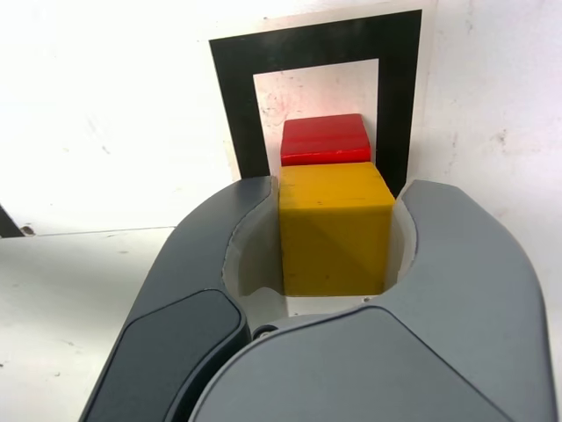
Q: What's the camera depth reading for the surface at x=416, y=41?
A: 0.157 metres.
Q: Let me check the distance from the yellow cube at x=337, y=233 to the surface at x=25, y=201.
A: 0.223 metres.
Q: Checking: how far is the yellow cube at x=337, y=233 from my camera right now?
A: 0.112 metres.
